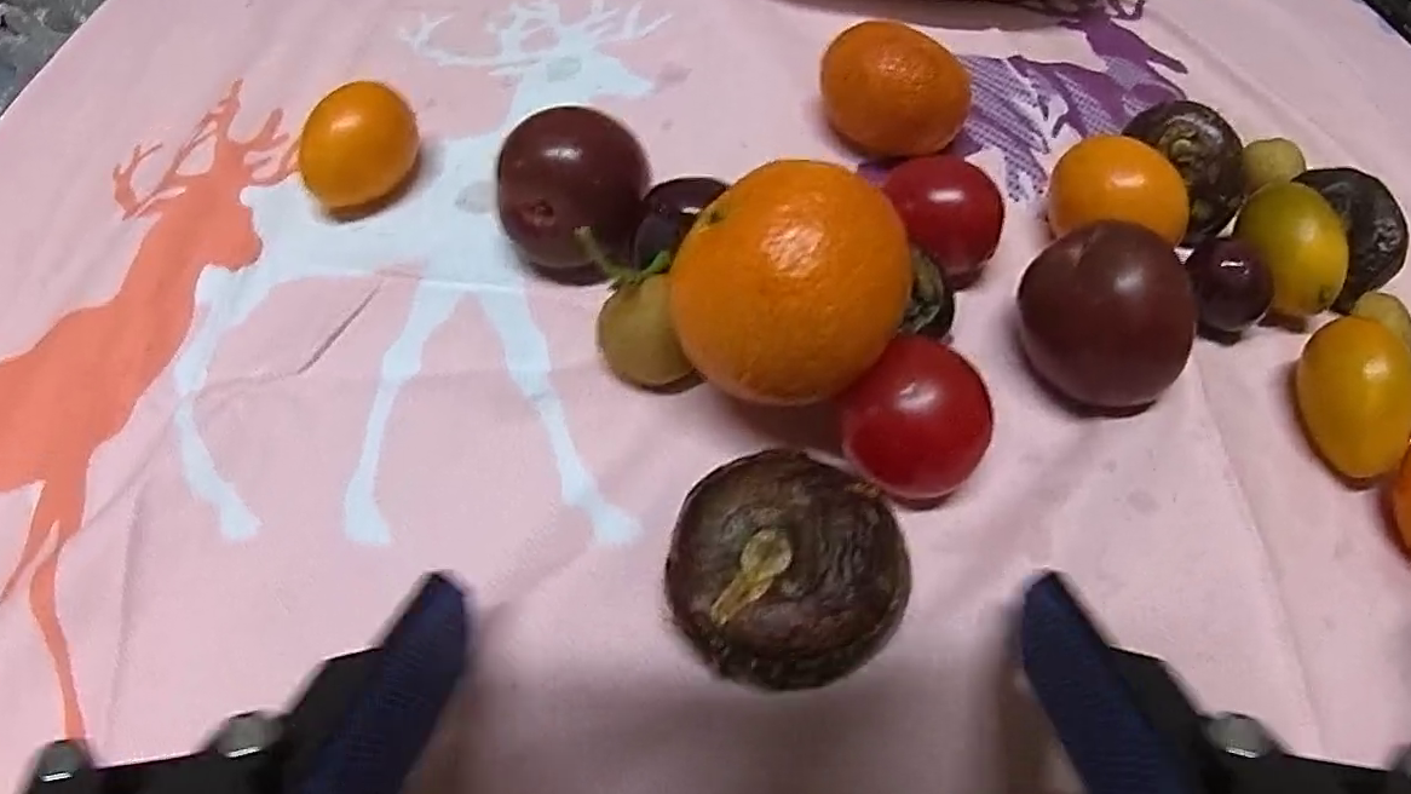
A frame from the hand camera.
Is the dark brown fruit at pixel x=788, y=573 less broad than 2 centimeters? No.
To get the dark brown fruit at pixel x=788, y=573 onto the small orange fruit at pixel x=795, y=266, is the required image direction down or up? Up.
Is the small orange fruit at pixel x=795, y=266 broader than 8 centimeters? No.
